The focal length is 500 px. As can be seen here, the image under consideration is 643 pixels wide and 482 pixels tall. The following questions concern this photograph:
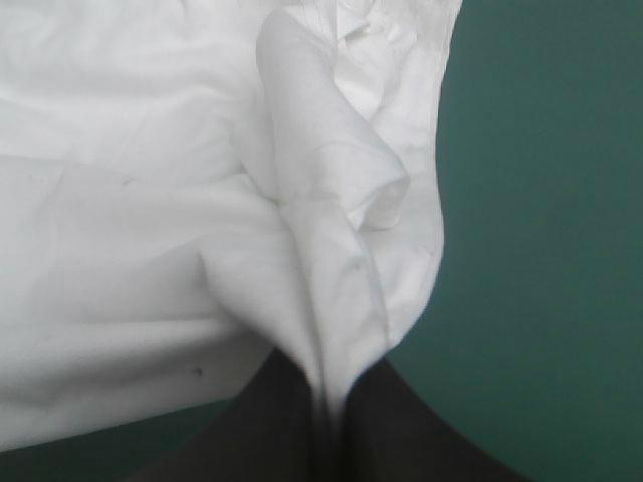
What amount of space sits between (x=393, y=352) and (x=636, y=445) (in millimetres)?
145

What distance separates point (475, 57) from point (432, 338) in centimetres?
16.0

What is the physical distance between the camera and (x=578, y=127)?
0.28m

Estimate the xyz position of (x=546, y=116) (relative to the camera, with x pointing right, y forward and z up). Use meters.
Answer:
(0.128, 0.283, 0.057)

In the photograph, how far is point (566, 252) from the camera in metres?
0.28

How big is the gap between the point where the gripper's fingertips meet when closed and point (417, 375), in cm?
17.1

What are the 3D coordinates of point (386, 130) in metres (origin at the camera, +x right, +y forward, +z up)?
(0.035, 0.265, 0.047)

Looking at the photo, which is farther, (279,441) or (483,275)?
(483,275)

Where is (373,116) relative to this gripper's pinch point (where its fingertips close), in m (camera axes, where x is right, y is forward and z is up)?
(0.027, 0.141, 0.086)

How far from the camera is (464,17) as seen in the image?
0.926 feet

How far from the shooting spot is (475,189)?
280 millimetres

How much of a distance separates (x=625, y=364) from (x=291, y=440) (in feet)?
0.91

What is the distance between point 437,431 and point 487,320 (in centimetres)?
22.1

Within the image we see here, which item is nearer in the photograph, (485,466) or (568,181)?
(485,466)

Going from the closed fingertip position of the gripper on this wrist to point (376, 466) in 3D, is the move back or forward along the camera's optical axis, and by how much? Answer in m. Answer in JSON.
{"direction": "back", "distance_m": 0.060}

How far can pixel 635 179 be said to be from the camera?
0.28 m

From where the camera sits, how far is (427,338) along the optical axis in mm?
277

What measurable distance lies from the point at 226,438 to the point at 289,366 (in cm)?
2.4

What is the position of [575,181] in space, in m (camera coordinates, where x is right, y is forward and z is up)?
(0.144, 0.283, 0.021)

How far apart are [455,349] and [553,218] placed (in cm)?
9.2

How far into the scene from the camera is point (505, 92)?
0.926ft

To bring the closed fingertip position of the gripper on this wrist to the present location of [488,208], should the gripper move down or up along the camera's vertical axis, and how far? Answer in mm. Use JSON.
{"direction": "up", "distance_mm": 37}

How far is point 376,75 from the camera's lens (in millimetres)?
267

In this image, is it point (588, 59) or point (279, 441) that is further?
point (588, 59)

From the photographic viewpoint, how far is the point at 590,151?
283 millimetres
